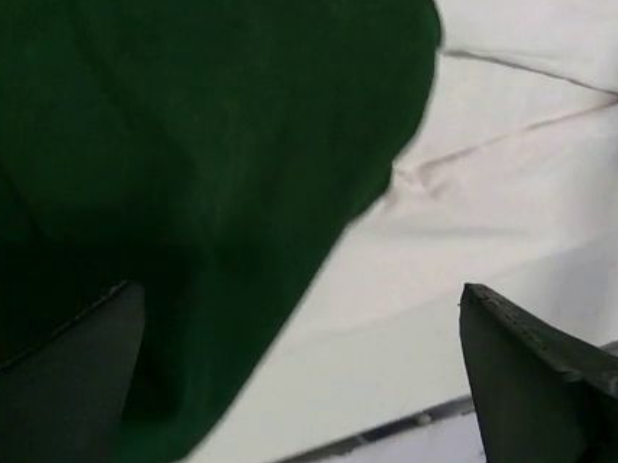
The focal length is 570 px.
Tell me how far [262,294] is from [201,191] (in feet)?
0.207

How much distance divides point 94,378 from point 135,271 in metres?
0.093

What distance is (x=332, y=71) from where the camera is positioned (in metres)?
0.234

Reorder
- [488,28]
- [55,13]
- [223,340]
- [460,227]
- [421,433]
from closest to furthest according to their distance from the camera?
[55,13]
[223,340]
[488,28]
[460,227]
[421,433]

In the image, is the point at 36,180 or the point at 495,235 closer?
the point at 36,180

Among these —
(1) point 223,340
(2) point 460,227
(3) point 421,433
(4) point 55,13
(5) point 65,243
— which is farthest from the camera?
(3) point 421,433

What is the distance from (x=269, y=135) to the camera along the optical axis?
22.5cm

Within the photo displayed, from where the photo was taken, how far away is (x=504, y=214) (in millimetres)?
392

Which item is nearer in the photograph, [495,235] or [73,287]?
[73,287]

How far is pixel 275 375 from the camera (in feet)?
1.007

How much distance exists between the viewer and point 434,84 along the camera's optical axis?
0.301 meters

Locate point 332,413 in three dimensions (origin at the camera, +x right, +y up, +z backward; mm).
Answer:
(14, -113, -353)

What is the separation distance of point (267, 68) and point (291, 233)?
0.073 meters

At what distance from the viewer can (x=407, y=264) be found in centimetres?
34.5

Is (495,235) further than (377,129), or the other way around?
(495,235)

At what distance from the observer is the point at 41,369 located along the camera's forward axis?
97 millimetres

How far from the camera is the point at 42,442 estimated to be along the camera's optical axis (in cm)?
9.8

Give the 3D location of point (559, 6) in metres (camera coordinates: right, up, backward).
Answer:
(0.154, 0.139, -0.345)

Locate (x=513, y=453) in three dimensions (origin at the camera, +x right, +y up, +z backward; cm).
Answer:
(3.9, -4.2, -10.6)

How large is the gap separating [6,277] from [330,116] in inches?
5.40

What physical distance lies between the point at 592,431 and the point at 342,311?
0.817 feet

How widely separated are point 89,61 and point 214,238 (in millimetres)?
79

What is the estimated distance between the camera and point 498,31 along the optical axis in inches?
12.51
